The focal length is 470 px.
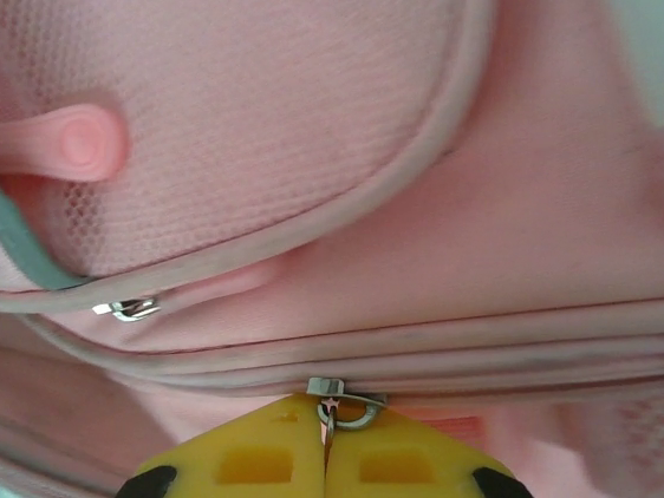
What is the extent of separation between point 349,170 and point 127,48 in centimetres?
4.2

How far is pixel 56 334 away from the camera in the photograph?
0.099 meters

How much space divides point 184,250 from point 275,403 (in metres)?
0.032

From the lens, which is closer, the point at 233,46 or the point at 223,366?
the point at 233,46

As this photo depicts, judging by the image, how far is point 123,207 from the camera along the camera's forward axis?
79 mm

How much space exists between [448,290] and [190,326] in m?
0.051

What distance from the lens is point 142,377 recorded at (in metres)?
0.099

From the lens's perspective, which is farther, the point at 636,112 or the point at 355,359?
the point at 355,359

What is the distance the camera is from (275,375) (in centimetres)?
8.9

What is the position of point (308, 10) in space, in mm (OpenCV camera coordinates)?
(-3, -35, 67)

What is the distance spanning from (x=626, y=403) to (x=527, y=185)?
0.138 ft

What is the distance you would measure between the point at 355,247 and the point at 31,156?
0.191 ft

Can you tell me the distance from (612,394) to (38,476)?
0.126 metres

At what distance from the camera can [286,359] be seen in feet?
0.289

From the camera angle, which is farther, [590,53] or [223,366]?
[223,366]

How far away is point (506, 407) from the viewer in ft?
0.288

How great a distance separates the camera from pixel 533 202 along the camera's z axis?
0.237ft

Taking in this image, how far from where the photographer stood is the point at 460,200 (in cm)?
7.5

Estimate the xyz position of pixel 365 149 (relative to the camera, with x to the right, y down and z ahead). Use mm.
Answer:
(5, -15, 70)

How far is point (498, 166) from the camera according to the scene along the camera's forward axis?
0.072 m

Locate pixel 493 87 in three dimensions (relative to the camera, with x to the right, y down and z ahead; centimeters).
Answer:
(2.4, -2.4, 6.8)
